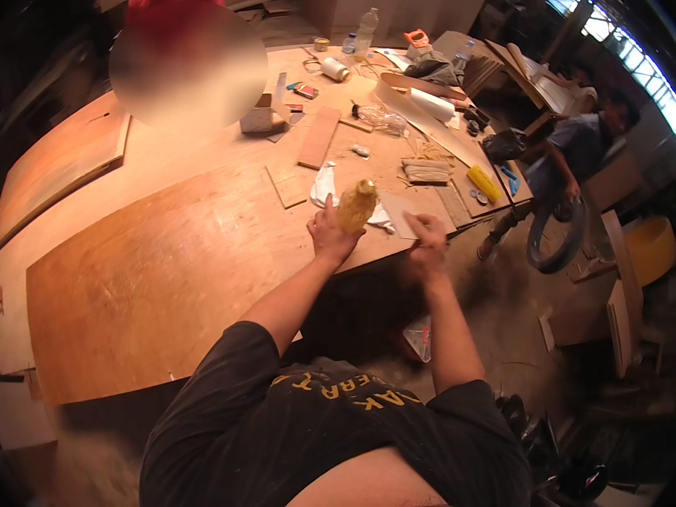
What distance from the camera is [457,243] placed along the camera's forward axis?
1.748 m

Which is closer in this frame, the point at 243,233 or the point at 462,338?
the point at 462,338

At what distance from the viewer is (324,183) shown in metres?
0.835

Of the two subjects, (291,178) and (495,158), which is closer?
(291,178)

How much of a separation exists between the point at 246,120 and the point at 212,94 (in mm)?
328

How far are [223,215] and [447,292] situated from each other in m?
0.647

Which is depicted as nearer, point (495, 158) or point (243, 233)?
point (243, 233)

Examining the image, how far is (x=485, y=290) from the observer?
5.748 feet

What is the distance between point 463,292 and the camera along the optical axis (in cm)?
169.9

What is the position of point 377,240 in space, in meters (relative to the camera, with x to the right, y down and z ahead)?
(0.122, -0.038, 0.795)

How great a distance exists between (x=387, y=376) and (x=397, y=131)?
4.355 ft

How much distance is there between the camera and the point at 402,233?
0.463 m

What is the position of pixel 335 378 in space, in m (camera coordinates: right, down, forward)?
(-0.004, 0.218, 0.416)

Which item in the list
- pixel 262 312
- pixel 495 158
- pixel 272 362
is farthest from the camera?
pixel 495 158

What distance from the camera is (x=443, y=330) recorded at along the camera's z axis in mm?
428

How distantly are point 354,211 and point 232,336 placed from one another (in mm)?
336

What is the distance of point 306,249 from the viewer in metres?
0.764

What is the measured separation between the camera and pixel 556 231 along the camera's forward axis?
6.463ft

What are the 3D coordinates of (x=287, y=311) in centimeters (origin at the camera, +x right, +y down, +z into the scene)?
(-8.3, 9.4, 41.2)

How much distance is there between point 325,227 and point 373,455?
0.448 meters

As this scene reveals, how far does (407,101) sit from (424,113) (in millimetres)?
91

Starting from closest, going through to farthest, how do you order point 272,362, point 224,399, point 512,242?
point 224,399, point 272,362, point 512,242

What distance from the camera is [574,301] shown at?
6.243 feet
